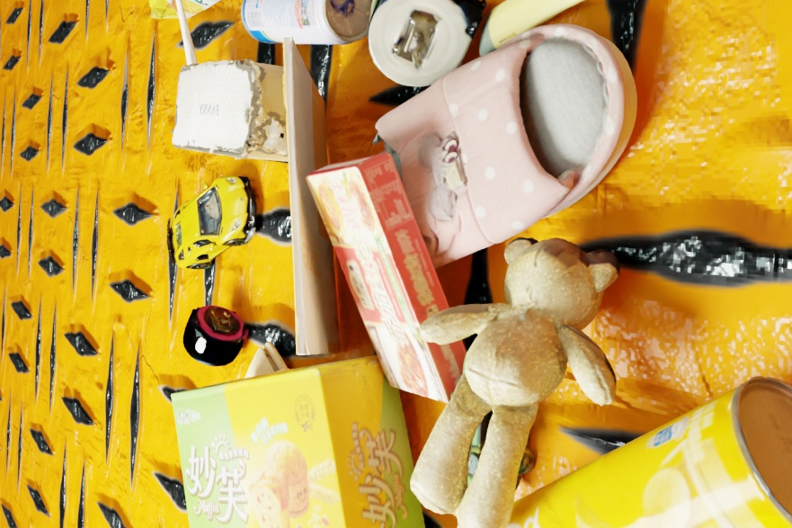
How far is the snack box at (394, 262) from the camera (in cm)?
51.1
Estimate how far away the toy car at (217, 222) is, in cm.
81.4
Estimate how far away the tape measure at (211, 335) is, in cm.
77.1
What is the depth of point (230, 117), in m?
0.728
